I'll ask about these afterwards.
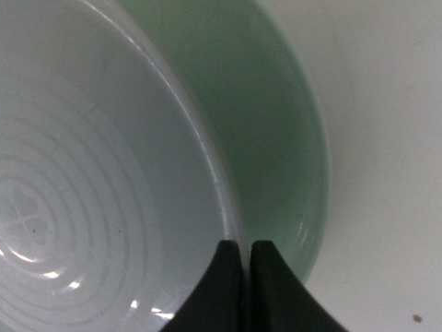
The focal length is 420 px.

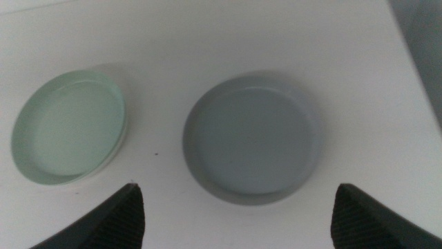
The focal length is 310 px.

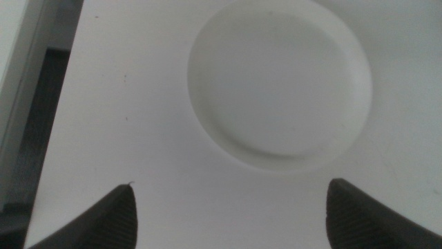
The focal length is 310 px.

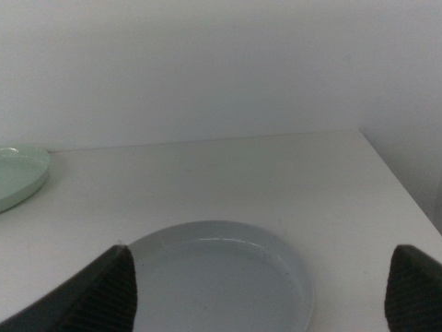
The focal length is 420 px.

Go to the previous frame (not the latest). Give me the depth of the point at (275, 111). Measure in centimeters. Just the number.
32.4
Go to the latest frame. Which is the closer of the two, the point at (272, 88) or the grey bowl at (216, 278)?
grey bowl at (216, 278)
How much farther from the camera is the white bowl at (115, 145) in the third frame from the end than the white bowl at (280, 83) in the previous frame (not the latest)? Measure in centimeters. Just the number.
11.5
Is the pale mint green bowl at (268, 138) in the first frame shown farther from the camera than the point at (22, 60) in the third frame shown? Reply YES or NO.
NO
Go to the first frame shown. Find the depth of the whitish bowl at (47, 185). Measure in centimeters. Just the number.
15.5
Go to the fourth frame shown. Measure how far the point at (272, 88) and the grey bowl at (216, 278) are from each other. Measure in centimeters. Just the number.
34.4
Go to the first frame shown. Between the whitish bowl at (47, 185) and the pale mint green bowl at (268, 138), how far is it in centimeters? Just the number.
8.9
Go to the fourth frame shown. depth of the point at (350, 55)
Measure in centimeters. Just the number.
60.2
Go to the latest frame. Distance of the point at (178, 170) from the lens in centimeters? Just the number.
57.0
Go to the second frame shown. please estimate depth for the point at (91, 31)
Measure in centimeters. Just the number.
57.5
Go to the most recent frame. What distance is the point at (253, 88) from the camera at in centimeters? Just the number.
62.5
